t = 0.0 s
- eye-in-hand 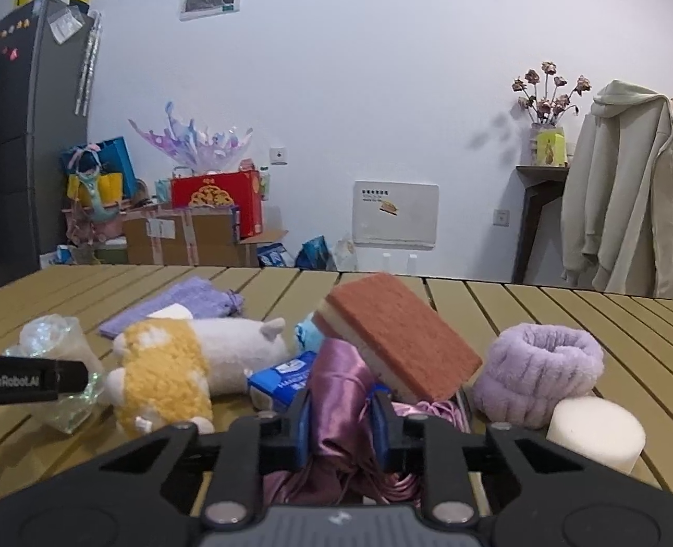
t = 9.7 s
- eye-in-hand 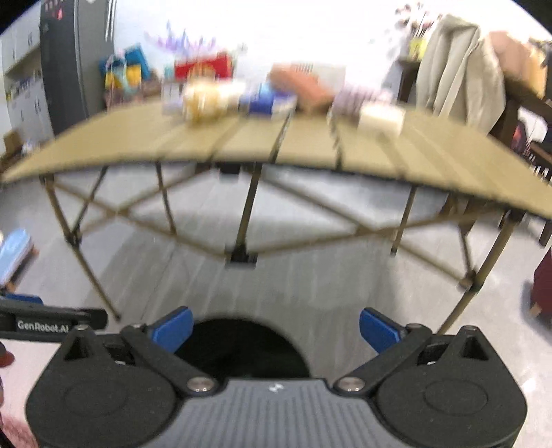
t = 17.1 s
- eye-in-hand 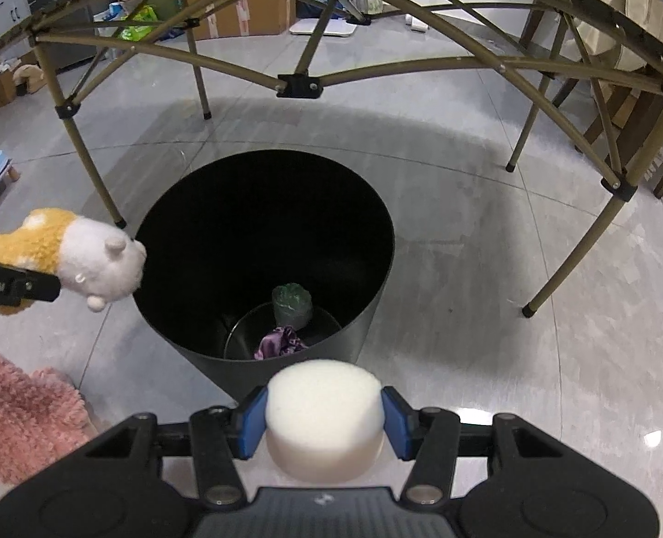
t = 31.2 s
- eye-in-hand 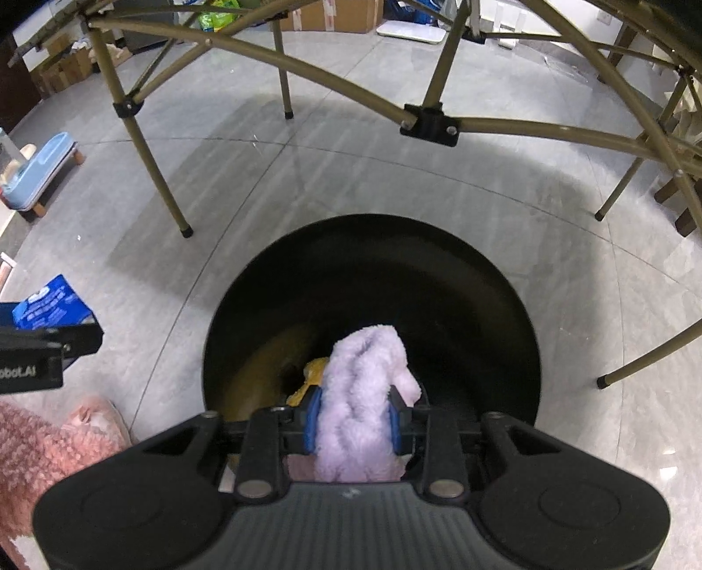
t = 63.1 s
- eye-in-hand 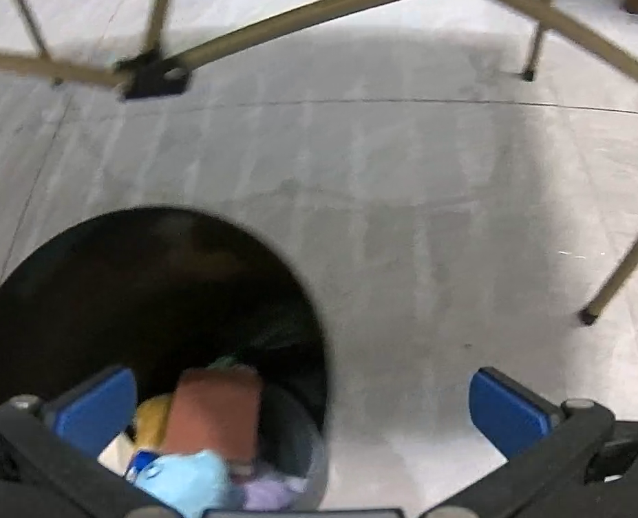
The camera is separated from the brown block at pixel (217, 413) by forty centimetres.
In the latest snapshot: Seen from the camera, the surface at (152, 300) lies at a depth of thirty-eight centimetres.
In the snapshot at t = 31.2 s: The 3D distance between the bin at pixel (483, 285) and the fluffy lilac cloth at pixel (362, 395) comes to sixteen centimetres.
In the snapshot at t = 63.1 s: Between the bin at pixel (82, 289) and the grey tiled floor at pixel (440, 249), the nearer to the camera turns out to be the bin.
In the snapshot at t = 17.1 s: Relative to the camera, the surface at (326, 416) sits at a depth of twelve centimetres.
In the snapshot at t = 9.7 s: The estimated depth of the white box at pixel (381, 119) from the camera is twenty-nine centimetres.
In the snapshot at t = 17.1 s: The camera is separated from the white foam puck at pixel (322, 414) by twelve centimetres.
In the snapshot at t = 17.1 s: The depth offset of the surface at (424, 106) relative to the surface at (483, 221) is twenty-seven centimetres.
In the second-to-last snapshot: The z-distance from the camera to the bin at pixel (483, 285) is twenty-four centimetres.
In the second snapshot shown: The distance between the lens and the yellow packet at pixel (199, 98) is thirty centimetres.
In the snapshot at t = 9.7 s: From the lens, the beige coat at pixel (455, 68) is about sixty-two centimetres away.
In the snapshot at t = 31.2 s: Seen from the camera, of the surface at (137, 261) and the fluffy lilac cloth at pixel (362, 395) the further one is the surface at (137, 261).
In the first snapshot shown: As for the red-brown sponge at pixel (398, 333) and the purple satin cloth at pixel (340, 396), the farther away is the red-brown sponge.
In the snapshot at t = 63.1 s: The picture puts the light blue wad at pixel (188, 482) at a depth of thirty-two centimetres.
